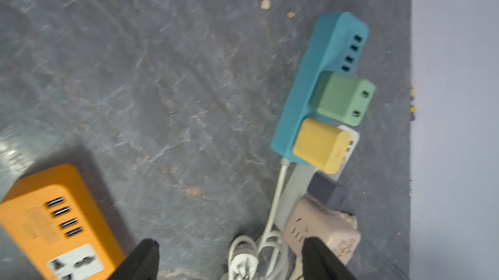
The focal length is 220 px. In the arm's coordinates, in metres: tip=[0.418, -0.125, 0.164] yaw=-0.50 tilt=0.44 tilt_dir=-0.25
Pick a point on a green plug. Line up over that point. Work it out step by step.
Green plug: pixel (343, 93)
Where the gripper would land: (163, 127)
Gap right in the image ~ 0.157 m
Gap up in the image ~ 0.031 m
Image right, in the arm's axes = (cos(yaw), sin(yaw)) = (cos(-0.50), sin(-0.50)) = (0.878, -0.479)
Image up, in the arm's axes = (-sin(yaw), cos(yaw)) = (0.479, 0.878)
Move = gap right * image right + gap up * image up = 0.157 * (0.878, -0.479) + 0.031 * (0.479, 0.878) = (0.153, -0.048) m
Target = tip + move = (0.418, -0.125) + (0.153, -0.048) = (0.571, -0.173) m
Distance to move = sqrt(0.153**2 + (-0.048)**2) = 0.160 m
Lined up before the move (within 0.02 m)? 0.160 >= 0.02, so no
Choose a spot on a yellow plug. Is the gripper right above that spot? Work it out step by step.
Yellow plug: pixel (321, 146)
Where the gripper would land: (163, 127)
Gap right in the image ~ 0.141 m
Gap up in the image ~ -0.018 m
Image right, in the arm's axes = (cos(yaw), sin(yaw)) = (cos(-0.50), sin(-0.50)) = (0.878, -0.479)
Image up, in the arm's axes = (-sin(yaw), cos(yaw)) = (0.479, 0.878)
Move = gap right * image right + gap up * image up = 0.141 * (0.878, -0.479) + (-0.018) * (0.479, 0.878) = (0.115, -0.083) m
Target = tip + move = (0.418, -0.125) + (0.115, -0.083) = (0.533, -0.208) m
Distance to move = sqrt(0.115**2 + (-0.083)**2) = 0.142 m
Lined up (within 0.02 m)? 0.142 >= 0.02, so no
